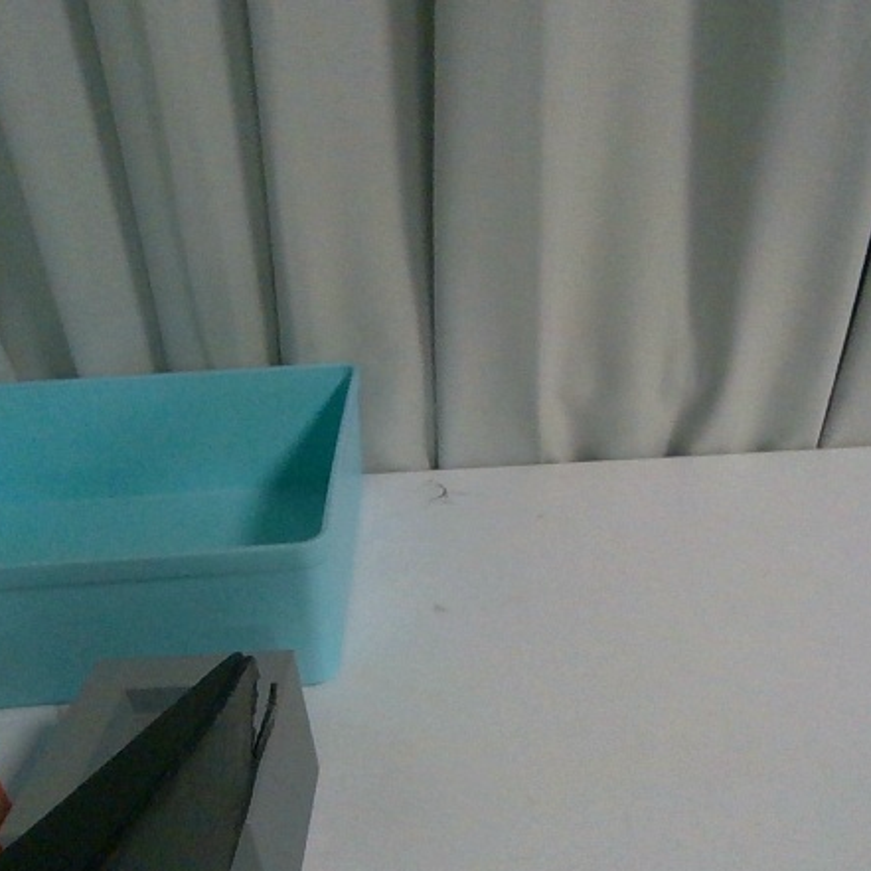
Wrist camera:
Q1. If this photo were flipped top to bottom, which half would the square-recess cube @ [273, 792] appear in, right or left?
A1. Left

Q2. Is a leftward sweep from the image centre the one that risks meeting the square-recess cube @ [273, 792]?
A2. Yes

